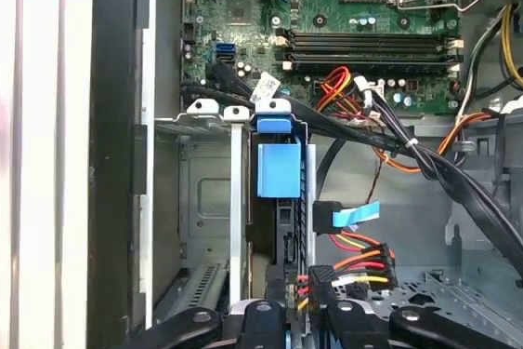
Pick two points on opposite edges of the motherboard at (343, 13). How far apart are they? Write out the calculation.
True size ~ 24.3 cm
Endpoints: (184, 13), (458, 13)
Size in pixels = 458 - 184 = 274 px
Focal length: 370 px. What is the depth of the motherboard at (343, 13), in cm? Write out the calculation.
Depth = focal length * true size / size in pixels = 370 * 24.3 / 274 = 32.8 cm
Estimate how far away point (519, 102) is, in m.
0.25
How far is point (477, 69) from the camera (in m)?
0.33
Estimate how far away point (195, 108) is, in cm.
17.9
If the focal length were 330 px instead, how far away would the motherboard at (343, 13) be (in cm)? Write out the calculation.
Depth = focal length * true size / size in pixels = 330 * 24.3 / 274 = 29.3 cm
